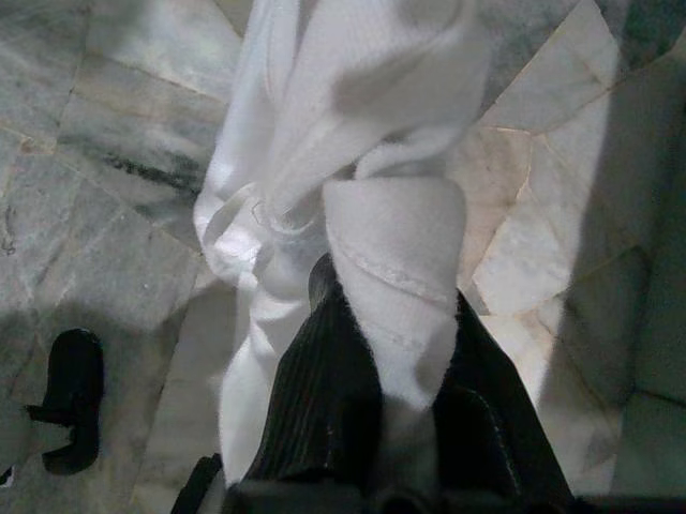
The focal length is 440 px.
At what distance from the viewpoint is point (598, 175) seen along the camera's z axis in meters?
0.716

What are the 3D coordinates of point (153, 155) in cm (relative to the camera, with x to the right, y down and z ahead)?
(-28.2, -14.4, 64.3)

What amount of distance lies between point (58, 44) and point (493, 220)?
724 millimetres

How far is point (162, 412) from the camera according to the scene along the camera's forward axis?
604mm

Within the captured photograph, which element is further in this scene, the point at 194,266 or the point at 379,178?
the point at 194,266

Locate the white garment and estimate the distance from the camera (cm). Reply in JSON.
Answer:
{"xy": [343, 162], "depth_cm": 7.2}

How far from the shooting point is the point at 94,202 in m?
0.627

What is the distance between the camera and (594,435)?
2.297ft

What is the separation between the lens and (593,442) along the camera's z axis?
0.699 metres

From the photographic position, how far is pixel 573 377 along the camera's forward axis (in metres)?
0.702

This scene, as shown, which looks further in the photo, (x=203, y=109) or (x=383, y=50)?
(x=203, y=109)

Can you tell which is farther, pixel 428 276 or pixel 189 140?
pixel 189 140

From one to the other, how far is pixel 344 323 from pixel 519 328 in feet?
2.320

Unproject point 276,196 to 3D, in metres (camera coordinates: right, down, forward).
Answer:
(-0.014, -0.011, 0.088)

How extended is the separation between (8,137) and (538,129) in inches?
32.18

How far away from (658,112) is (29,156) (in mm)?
1012

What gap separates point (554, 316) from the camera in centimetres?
70.5

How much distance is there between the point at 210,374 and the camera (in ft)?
2.020
